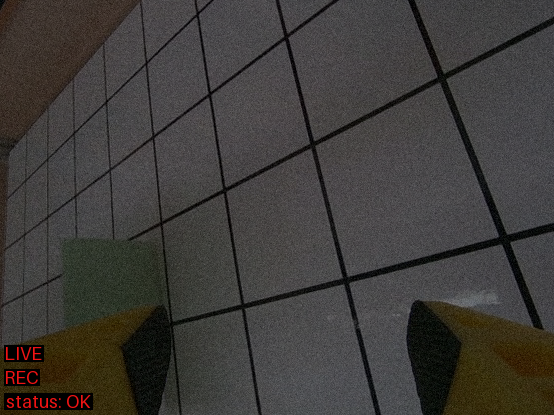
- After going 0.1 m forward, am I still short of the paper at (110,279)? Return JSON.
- {"estimate": true}
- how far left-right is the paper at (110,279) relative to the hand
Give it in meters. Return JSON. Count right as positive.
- {"right_m": -0.163}
